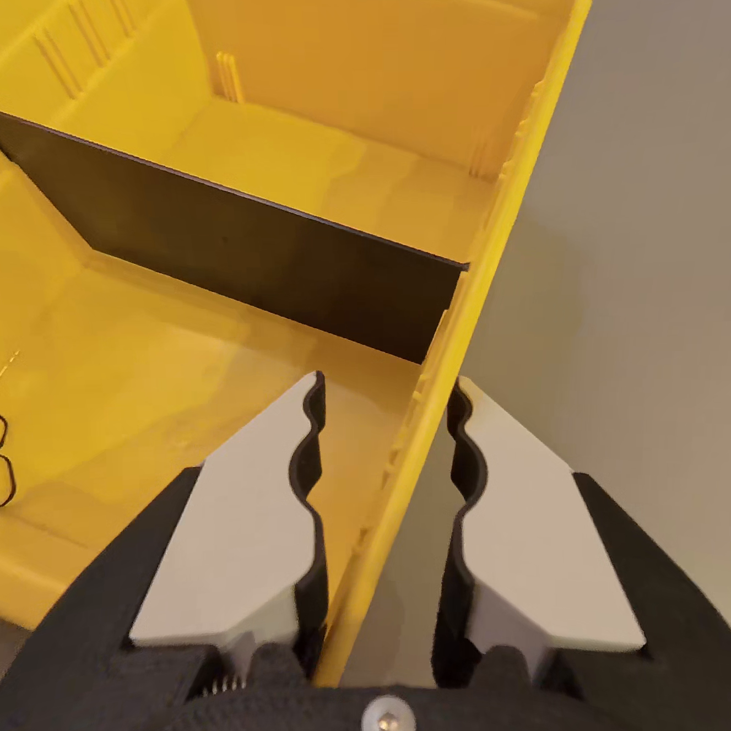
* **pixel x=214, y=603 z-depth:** 64 mm
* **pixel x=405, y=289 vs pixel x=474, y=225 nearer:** Pixel x=405, y=289
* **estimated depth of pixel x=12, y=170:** 207 mm
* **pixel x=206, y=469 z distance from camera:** 92 mm
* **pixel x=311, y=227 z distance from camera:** 165 mm
